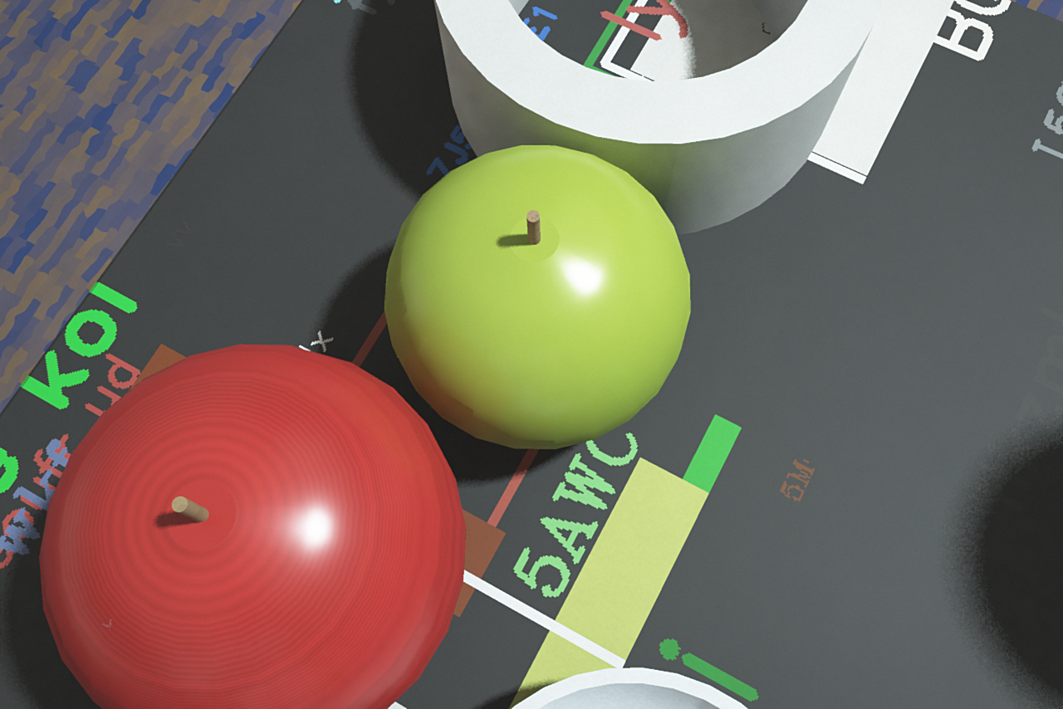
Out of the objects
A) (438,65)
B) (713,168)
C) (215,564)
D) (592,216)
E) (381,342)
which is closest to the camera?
(215,564)

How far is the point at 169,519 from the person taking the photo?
0.17m

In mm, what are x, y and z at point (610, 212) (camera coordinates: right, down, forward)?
(16, -29, 202)

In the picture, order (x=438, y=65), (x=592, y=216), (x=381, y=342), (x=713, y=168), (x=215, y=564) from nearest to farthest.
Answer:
(x=215, y=564)
(x=592, y=216)
(x=713, y=168)
(x=381, y=342)
(x=438, y=65)

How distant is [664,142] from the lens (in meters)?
0.22

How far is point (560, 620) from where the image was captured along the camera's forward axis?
0.23 m

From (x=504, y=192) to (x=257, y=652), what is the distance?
0.10 metres

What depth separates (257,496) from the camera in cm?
17.0

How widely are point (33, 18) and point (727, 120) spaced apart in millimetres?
1441

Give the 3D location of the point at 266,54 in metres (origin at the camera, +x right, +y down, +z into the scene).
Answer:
(-0.075, -0.085, 0.286)

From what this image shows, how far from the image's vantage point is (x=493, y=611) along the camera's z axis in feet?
0.77

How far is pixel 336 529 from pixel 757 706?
0.369 ft

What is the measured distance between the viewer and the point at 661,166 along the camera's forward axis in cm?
22.9

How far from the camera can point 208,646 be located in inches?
6.55

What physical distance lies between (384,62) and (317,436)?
144 mm

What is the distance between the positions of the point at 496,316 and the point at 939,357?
0.12 meters

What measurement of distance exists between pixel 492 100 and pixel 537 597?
0.12 metres

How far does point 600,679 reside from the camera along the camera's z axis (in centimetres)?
20.9

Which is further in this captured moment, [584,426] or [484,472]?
[484,472]

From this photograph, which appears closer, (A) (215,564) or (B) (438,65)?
(A) (215,564)

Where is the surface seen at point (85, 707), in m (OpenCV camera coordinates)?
(-0.102, 0.081, 0.232)

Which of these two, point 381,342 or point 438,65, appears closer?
point 381,342

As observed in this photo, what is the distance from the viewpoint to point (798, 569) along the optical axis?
23.7 centimetres
